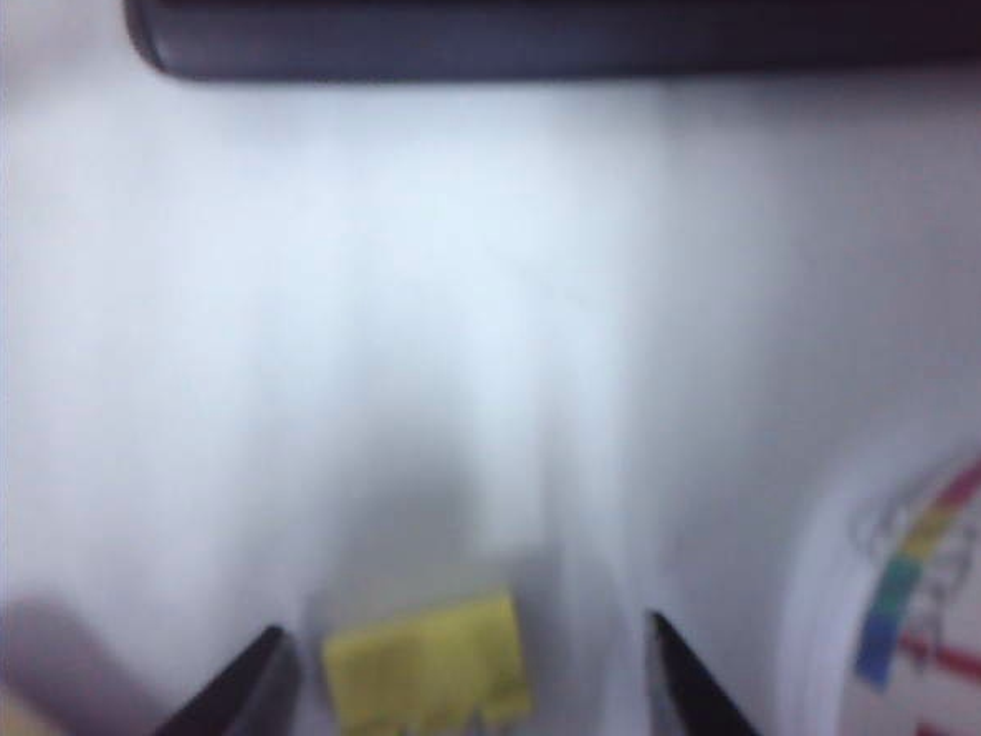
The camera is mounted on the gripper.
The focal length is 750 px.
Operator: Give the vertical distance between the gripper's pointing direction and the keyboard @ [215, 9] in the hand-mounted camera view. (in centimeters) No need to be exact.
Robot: Target offset 7 cm up.
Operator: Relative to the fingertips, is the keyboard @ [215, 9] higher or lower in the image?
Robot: The keyboard @ [215, 9] is higher in the image.
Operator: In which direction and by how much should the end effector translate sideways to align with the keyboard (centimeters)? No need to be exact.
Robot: 4 cm to the left, approximately.
